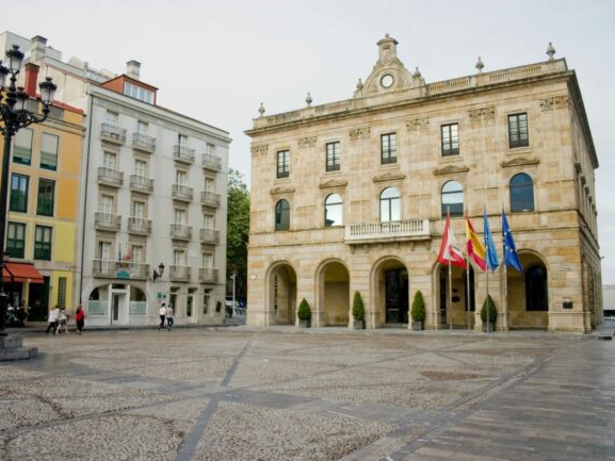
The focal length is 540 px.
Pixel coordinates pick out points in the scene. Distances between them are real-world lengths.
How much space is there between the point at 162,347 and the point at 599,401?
46.3 ft

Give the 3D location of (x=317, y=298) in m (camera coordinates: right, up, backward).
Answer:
(0.62, -4.40, -35.05)

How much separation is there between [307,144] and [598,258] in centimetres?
2623

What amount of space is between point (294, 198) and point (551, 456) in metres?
31.7

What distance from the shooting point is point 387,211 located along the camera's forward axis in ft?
111

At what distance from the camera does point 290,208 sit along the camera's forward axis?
36.8 meters

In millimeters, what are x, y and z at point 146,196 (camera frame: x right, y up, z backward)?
(-12109, 2566, -40646)

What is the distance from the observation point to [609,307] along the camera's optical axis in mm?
56782

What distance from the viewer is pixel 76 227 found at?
3609 centimetres

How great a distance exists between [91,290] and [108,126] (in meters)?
11.7

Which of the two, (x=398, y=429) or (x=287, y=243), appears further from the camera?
(x=287, y=243)

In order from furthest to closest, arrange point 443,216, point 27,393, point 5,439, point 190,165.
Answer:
point 190,165
point 443,216
point 27,393
point 5,439

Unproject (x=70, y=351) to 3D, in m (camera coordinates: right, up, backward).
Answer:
(-7.30, -3.75, -16.63)

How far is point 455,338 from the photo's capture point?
2540cm

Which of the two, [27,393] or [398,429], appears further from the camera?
[27,393]

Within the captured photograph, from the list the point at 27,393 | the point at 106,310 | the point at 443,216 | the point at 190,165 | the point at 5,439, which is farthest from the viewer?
the point at 190,165

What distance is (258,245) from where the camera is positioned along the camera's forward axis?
3770 cm

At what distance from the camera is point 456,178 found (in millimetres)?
31744

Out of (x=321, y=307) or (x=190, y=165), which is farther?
(x=190, y=165)

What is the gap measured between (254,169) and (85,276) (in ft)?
44.8

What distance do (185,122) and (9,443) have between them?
134 feet

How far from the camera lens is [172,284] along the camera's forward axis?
42.1m

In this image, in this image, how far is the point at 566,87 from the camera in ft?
95.9
